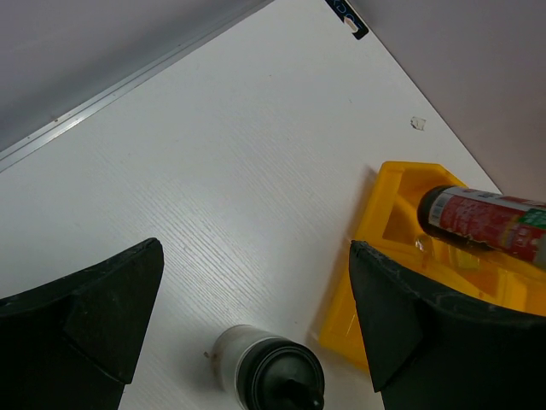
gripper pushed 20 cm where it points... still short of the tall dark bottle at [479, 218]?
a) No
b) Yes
a)
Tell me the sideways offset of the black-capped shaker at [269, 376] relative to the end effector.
Right 0.7 cm.
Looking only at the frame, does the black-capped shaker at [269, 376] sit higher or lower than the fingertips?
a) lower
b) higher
a)
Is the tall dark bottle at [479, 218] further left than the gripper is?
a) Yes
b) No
b)
